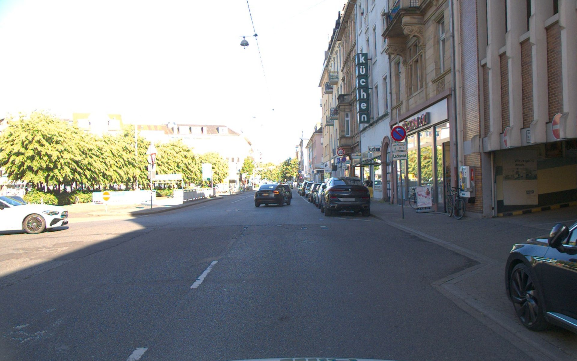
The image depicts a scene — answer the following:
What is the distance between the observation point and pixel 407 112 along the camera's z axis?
81.2ft

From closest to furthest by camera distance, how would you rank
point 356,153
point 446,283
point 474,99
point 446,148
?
point 446,283
point 474,99
point 446,148
point 356,153

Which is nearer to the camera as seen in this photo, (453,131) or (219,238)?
(219,238)

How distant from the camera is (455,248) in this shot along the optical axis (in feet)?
35.9

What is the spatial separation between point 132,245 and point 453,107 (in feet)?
40.7

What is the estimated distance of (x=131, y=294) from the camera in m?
6.85

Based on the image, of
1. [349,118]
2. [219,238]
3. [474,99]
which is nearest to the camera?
[219,238]

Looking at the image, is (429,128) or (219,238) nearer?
(219,238)

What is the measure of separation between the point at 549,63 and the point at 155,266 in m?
10.5

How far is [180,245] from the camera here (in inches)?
483

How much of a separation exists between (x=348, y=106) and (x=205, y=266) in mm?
37743

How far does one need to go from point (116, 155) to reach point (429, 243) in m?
50.0

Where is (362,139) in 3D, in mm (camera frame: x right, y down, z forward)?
(5683, -3016, 39850)

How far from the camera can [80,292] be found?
711 cm

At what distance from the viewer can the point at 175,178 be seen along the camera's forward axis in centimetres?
6151

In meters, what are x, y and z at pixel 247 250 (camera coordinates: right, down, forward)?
(-1.04, 1.58, 11.04)

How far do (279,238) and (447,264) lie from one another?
5388mm

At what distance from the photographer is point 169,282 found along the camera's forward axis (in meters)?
7.59

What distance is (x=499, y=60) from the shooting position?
14.8 m

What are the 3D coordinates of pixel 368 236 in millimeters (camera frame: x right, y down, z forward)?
(2075, 1551, 13410)

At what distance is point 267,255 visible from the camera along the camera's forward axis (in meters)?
9.96

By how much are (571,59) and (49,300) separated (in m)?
11.3

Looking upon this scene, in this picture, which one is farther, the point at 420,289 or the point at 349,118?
the point at 349,118
